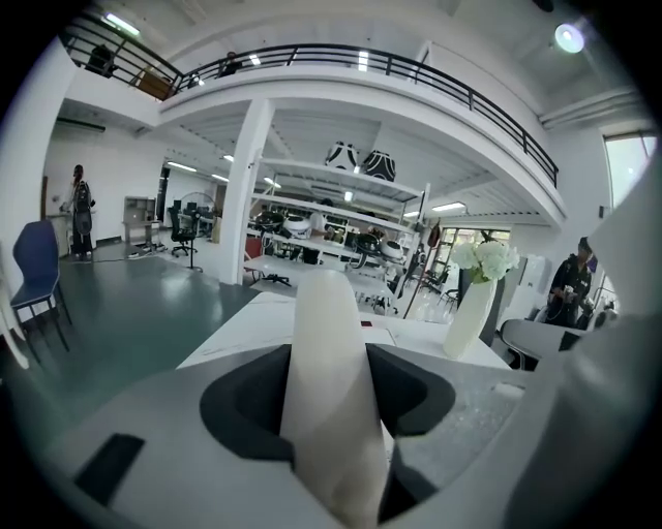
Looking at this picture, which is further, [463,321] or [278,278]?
[278,278]

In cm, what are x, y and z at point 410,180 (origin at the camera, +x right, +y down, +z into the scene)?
(186.4, -194.8, 308.1)

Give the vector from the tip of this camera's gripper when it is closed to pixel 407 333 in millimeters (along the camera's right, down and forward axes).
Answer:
(197, 126, 254)

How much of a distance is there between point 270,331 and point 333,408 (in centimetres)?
24.6

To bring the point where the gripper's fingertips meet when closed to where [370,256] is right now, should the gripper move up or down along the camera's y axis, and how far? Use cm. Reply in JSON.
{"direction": "up", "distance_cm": 14.3}

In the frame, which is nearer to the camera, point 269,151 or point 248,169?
point 248,169

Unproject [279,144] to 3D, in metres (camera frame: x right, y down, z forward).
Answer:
(-1.029, -2.542, 2.705)

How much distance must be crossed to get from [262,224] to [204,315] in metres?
1.119

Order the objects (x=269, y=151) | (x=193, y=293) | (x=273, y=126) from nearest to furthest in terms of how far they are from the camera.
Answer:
(x=193, y=293) → (x=273, y=126) → (x=269, y=151)

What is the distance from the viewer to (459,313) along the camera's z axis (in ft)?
0.935

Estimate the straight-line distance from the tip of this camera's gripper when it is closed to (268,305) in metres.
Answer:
0.315

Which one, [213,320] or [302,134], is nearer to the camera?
[213,320]

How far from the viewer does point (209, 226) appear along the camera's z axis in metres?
5.096

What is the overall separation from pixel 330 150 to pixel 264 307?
1.845 m

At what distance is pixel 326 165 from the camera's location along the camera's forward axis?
5.113ft

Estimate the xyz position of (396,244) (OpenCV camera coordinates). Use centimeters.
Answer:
(80.9, -24.6, 176.3)

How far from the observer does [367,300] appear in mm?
2727

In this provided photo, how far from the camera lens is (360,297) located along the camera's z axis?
2.763 metres

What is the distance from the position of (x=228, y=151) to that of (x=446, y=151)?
5.058 m

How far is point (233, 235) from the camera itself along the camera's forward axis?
1644 millimetres

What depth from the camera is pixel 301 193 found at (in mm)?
6183

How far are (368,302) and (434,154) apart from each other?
2711 millimetres

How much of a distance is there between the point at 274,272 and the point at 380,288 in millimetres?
1340

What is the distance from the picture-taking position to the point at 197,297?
1418 mm

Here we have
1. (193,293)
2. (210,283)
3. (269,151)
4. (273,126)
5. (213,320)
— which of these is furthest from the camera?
(269,151)

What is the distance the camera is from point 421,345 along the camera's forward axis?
31.7 cm

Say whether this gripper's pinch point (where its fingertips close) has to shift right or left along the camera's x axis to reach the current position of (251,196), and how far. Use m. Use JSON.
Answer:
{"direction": "left", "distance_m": 0.905}
